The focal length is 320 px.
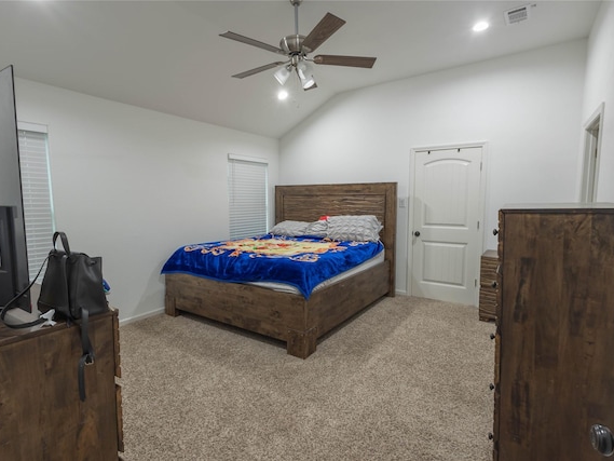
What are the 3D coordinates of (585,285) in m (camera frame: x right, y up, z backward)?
(1.03, -0.20, -1.17)

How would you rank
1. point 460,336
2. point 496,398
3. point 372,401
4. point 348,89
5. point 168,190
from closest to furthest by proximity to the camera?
1. point 496,398
2. point 372,401
3. point 460,336
4. point 168,190
5. point 348,89

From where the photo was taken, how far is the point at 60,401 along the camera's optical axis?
43.3 inches

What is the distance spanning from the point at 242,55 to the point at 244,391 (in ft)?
9.98

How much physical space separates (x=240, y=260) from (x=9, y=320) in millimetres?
2042

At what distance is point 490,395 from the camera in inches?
83.8

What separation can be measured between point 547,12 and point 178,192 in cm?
410

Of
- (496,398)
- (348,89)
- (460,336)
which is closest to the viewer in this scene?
(496,398)

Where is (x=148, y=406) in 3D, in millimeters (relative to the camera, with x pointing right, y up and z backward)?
(-1022, -1135, -2086)

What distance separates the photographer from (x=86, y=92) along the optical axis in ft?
10.1

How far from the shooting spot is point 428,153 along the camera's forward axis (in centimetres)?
407

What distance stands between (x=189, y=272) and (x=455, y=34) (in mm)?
3635

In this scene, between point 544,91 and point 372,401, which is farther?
point 544,91

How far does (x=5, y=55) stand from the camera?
2478mm

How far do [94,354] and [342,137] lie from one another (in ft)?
13.8

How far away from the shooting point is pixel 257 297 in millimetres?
2968

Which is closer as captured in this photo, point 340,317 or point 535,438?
point 535,438

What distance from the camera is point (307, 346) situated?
2.68 metres

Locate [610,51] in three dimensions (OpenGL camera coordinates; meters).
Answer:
(2.11, 1.25, -2.19)

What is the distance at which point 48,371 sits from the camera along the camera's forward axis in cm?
106

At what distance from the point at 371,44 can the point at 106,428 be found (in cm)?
360

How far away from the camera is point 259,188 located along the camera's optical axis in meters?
5.11
